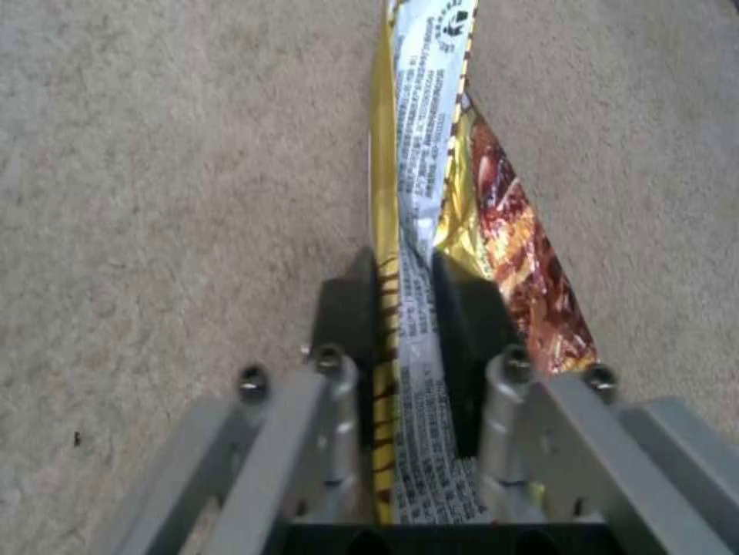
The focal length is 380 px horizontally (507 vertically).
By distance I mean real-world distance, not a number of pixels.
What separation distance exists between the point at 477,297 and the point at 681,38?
0.799 ft

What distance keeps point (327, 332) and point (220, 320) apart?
0.057 m

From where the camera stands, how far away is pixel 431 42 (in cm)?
13.0

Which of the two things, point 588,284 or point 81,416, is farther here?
point 588,284

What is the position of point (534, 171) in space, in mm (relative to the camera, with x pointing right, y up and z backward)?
(81, 38, -181)

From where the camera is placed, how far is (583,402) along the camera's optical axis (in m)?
0.072

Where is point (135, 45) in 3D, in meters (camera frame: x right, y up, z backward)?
(-0.094, 0.069, -0.148)

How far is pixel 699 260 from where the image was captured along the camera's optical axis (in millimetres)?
192

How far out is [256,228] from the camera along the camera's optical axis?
14.4cm

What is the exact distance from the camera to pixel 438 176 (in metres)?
0.125

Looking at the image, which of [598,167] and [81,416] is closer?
[81,416]

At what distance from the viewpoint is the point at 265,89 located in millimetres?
159

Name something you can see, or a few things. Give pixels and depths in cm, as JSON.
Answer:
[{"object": "yellow snack wrapper", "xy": [431, 193], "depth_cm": 12.5}]

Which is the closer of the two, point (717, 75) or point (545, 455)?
point (545, 455)

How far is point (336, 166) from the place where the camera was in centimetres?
15.9

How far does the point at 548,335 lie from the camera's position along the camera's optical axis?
0.124m

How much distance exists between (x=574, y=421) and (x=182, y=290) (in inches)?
4.85

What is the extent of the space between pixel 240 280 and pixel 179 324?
0.023 meters
